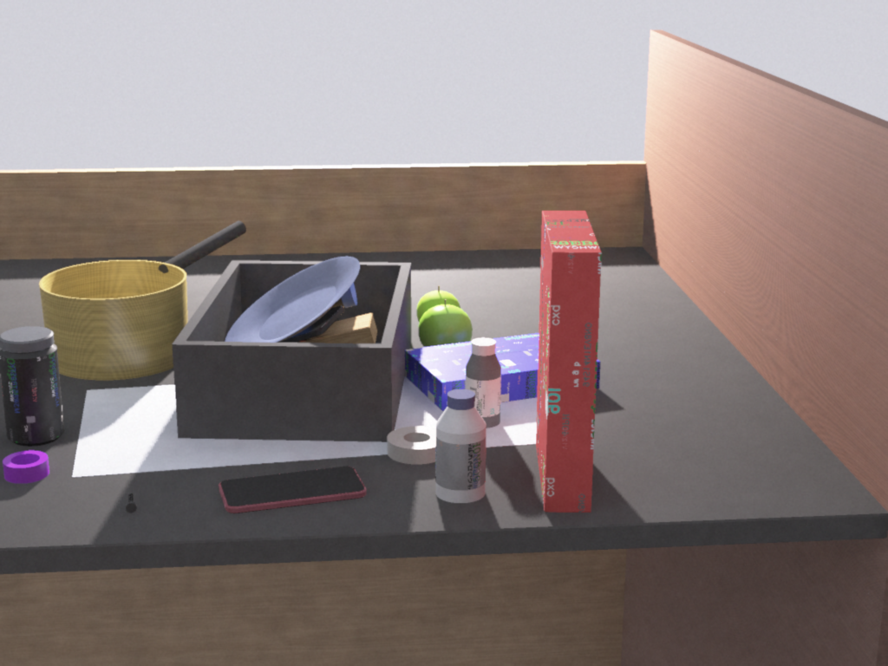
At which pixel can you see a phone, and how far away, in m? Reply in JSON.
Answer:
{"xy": [291, 489], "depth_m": 1.478}

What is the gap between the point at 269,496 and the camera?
1.461 meters

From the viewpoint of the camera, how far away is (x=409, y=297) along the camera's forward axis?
6.328ft

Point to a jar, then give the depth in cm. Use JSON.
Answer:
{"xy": [30, 386], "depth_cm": 158.1}

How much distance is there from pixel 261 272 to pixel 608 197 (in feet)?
2.615

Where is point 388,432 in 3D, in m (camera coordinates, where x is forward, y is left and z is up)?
(1.622, 0.067, -0.119)

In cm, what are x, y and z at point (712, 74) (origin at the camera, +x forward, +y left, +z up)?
(204.7, -40.7, 39.2)

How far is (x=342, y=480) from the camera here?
1.500 m

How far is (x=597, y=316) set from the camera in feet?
4.512

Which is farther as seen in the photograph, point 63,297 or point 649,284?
point 649,284

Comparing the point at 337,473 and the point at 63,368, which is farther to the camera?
the point at 63,368

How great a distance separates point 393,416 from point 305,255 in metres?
0.872

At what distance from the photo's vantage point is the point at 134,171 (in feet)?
7.838

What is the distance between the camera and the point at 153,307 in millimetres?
1821

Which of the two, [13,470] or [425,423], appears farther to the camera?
[425,423]

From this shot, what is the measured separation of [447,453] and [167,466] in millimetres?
339

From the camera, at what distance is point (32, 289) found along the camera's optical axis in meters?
2.239

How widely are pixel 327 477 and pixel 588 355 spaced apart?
1.095 feet

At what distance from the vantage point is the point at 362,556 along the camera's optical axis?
1.401m
